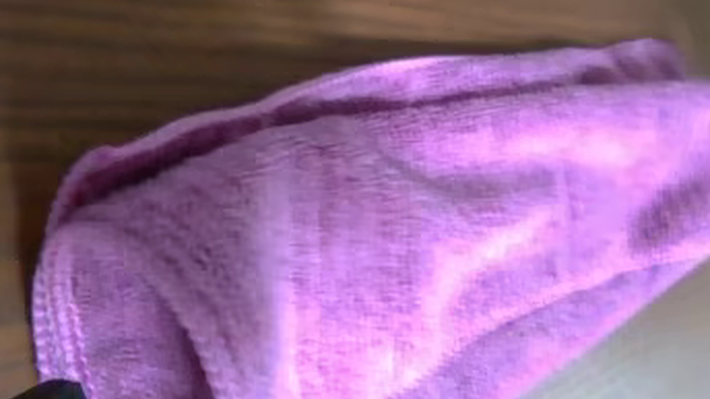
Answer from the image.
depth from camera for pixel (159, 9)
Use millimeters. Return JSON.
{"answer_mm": 156}
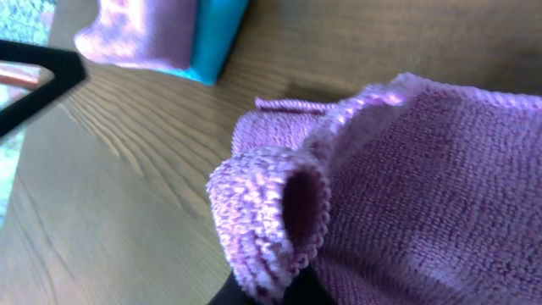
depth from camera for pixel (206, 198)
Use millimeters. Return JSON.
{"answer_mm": 227}
